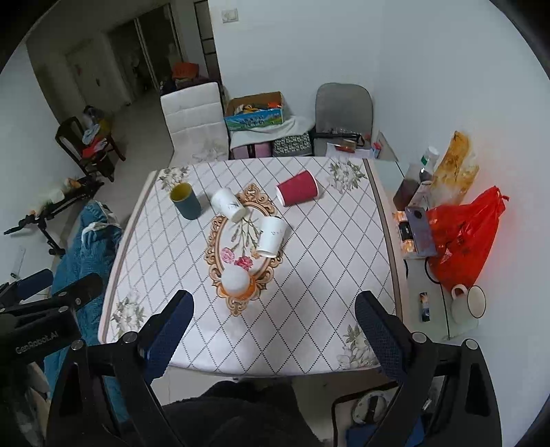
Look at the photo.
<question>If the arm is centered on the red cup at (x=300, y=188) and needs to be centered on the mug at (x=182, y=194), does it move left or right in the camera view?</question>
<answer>Left</answer>
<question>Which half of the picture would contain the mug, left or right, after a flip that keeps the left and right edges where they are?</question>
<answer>Left</answer>
